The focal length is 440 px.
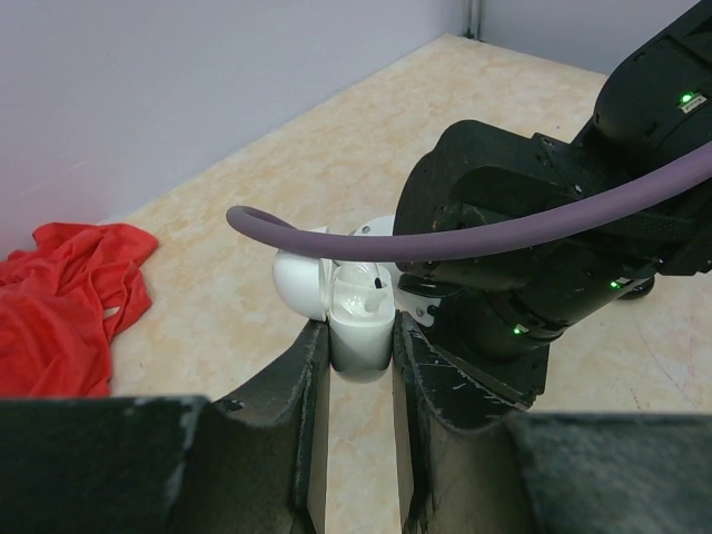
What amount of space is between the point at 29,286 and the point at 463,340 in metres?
0.475

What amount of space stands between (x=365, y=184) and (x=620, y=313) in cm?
33.1

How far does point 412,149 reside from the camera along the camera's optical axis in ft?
2.014

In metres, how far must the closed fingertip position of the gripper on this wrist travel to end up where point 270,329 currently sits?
0.312

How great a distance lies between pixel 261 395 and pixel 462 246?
63 millimetres

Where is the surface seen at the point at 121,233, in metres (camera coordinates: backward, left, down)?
(-0.569, 0.316, -0.046)

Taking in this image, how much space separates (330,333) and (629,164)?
0.486ft

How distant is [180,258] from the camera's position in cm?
53.1

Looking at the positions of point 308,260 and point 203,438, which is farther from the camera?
point 308,260

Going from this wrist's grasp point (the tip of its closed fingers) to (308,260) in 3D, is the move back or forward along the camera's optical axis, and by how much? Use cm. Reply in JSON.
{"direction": "back", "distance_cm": 1.9}

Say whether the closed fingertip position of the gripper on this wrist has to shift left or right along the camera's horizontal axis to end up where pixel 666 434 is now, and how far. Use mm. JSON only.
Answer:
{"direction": "right", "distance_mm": 23}

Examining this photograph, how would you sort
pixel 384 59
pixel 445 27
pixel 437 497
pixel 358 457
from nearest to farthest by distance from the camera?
1. pixel 437 497
2. pixel 358 457
3. pixel 384 59
4. pixel 445 27

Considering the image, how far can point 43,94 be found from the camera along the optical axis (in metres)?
0.483

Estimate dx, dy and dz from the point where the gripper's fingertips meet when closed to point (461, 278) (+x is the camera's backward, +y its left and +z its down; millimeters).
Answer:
(-44, -43, -14)

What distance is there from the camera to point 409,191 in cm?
20.6

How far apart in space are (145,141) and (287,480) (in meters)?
0.621

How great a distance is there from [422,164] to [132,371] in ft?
1.249

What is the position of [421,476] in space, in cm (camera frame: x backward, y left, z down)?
(-8.3, -1.1, 4.0)

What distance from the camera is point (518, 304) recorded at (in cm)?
23.0

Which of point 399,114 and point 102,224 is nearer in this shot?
point 102,224

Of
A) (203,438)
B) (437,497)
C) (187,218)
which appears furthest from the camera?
(187,218)

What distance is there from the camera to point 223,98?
62.3 centimetres

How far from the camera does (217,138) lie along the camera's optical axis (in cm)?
64.8

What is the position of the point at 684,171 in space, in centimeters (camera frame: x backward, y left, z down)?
(-10.6, -7.9, -2.4)

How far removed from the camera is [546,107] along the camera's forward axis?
2.095 feet

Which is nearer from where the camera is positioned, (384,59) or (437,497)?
(437,497)

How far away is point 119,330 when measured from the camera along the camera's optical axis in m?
0.463
